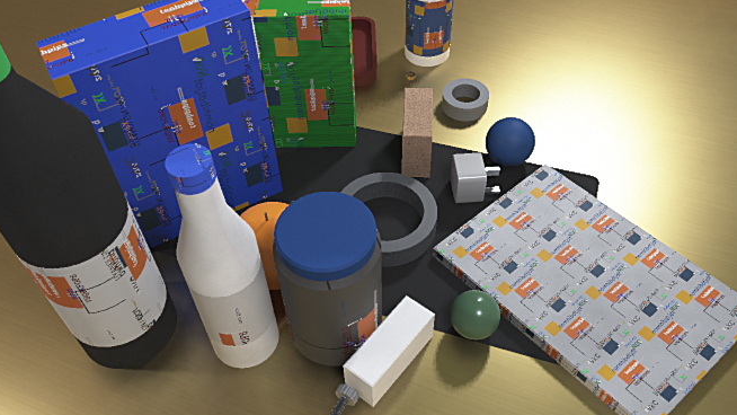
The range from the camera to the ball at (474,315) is 579 millimeters.
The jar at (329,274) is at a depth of 487 millimeters.
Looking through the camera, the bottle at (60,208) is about 438 millimeters away.
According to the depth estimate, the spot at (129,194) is 618 millimeters from the camera.
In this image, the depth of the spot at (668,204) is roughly 702 millimeters.
